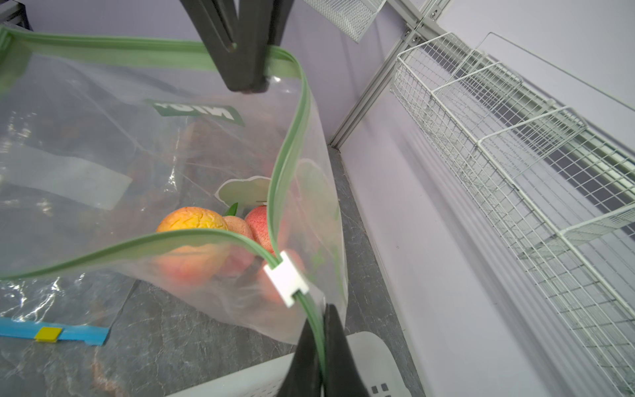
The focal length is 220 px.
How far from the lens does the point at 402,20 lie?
55.5cm

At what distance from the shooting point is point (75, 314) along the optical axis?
0.728 ft

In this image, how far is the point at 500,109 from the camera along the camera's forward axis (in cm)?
38.5

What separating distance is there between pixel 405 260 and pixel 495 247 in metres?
0.17

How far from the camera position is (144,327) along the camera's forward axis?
0.24 m

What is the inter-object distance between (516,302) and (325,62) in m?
0.61

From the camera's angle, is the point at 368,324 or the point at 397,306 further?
the point at 397,306

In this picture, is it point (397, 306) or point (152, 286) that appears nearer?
point (152, 286)

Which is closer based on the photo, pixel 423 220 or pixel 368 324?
pixel 368 324

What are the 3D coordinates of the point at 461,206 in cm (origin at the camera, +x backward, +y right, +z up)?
(-42.7, 27.4, -2.4)

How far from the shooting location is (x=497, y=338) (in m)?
0.34

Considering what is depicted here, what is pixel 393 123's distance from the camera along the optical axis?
0.61m

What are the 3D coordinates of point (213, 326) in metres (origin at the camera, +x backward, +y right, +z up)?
(-0.277, -0.132, -0.155)

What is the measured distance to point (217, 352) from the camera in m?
0.26

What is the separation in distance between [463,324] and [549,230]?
0.25 metres

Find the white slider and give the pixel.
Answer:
[285, 278]

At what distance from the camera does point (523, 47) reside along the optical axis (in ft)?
1.26

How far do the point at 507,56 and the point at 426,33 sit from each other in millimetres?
201
